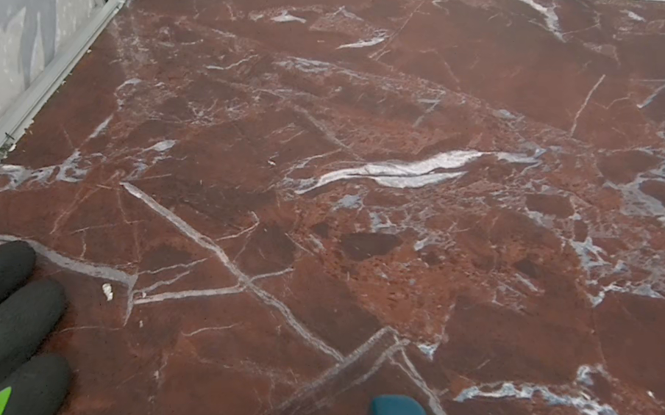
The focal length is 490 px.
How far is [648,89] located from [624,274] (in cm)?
13.1

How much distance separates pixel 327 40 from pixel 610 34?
0.578ft

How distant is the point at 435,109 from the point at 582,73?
0.308ft

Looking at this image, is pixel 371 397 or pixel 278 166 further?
pixel 278 166

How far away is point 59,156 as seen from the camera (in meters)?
0.25

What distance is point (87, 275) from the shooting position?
0.691 ft

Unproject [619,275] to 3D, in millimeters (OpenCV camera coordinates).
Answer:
(117, 27, 240)

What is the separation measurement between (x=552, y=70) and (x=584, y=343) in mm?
172

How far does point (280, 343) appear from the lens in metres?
0.20

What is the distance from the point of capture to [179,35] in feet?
1.09

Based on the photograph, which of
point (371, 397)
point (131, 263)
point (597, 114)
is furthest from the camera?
point (597, 114)

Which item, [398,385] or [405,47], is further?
[405,47]

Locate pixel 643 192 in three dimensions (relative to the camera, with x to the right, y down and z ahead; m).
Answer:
(0.142, -0.007, 0.272)

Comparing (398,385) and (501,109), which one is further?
(501,109)

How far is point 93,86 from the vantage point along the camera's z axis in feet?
0.96

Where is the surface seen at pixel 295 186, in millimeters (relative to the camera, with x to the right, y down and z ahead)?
(-21, -10, 256)

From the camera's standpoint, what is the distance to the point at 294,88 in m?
0.30

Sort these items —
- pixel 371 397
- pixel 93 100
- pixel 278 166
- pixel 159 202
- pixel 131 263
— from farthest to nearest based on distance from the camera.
pixel 93 100 > pixel 278 166 > pixel 159 202 > pixel 131 263 > pixel 371 397

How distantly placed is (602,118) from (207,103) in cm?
21.9

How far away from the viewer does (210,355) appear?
7.70 inches

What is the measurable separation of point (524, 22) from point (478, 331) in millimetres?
226

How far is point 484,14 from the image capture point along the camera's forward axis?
36.5 centimetres

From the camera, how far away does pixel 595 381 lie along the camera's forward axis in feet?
0.69
